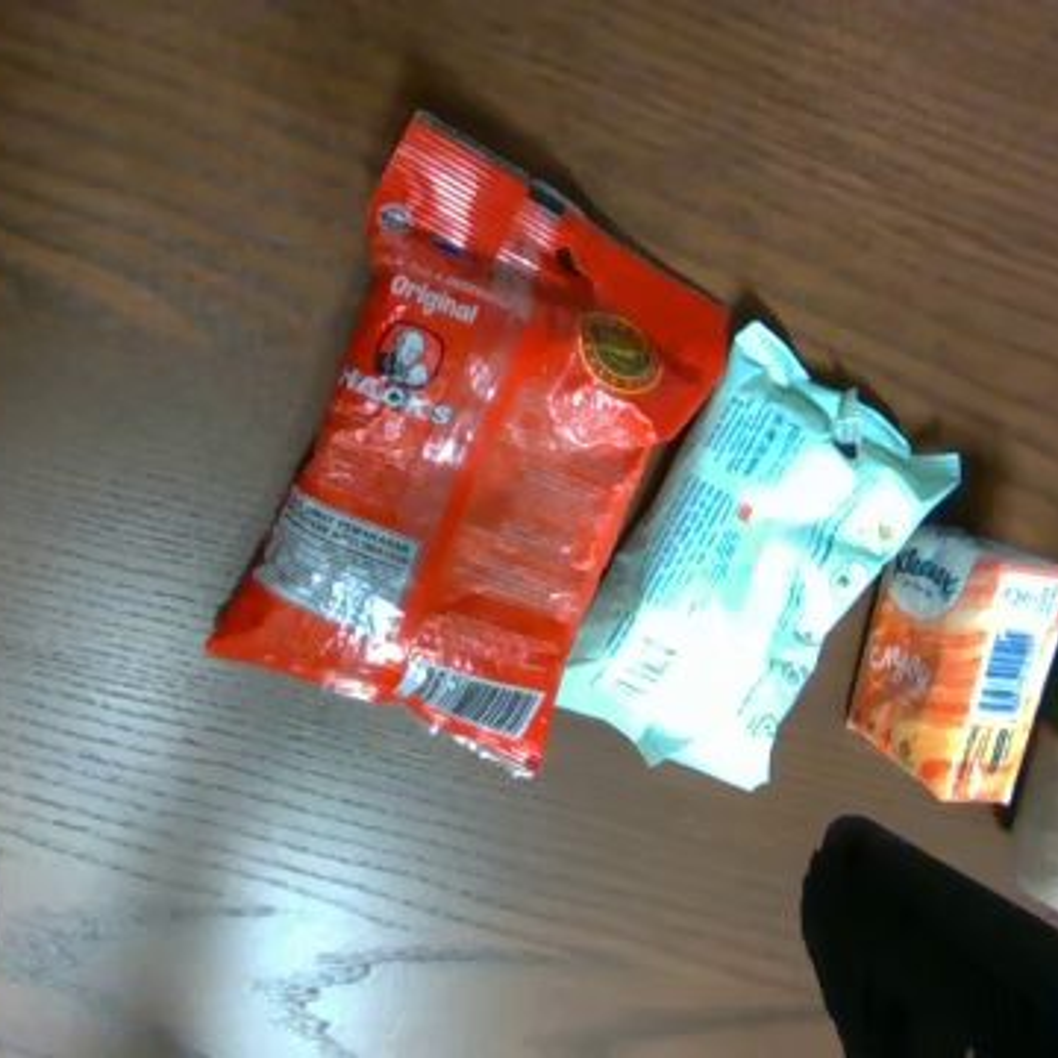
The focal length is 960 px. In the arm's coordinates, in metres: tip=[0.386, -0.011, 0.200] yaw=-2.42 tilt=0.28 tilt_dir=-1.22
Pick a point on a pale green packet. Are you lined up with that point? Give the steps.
Pale green packet: pixel (797, 501)
Spot straight below the gripper: (319, 528)
Error right in the picture ≈ 0.143 m
Error up in the picture ≈ 0.006 m
Picture right, in the arm's axes = (cos(yaw), sin(yaw)) = (cos(-2.42), sin(-2.42)) = (-0.751, -0.661)
Picture up, in the arm's axes = (-sin(yaw), cos(yaw)) = (0.661, -0.751)
Move = error right * picture right + error up * picture up = 0.143 * (-0.751, -0.661) + 0.006 * (0.661, -0.751) = (-0.103, -0.099) m
Goal = tip + move = (0.386, -0.011) + (-0.103, -0.099) = (0.283, -0.110) m
Length of the move = sqrt((-0.103)^2 + (-0.099)^2) = 0.143 m
Lined up (within 0.02 m)? 0.143 >= 0.02, so no
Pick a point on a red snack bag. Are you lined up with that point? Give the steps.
Red snack bag: pixel (536, 357)
Spot straight below the gripper: (319, 528)
Error right in the picture ≈ 0.059 m
Error up in the picture ≈ 0.048 m
Picture right, in the arm's axes = (cos(yaw), sin(yaw)) = (cos(-2.42), sin(-2.42)) = (-0.751, -0.661)
Picture up, in the arm's axes = (-sin(yaw), cos(yaw)) = (0.661, -0.751)
Move = error right * picture right + error up * picture up = 0.059 * (-0.751, -0.661) + 0.048 * (0.661, -0.751) = (-0.013, -0.075) m
Goal = tip + move = (0.386, -0.011) + (-0.013, -0.075) = (0.373, -0.086) m
Length of the move = sqrt((-0.013)^2 + (-0.075)^2) = 0.076 m
Lined up (within 0.02 m)? 0.076 >= 0.02, so no
